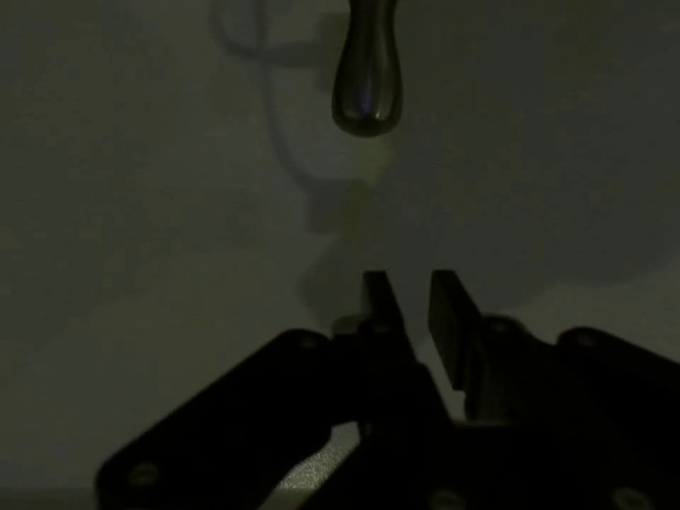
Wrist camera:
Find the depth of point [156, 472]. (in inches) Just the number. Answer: 3.2
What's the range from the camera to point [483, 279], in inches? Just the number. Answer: 12.0
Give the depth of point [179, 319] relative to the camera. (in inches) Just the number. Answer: 12.2
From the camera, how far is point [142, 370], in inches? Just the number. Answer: 12.1
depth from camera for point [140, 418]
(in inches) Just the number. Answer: 12.1
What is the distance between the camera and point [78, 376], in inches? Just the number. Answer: 12.1
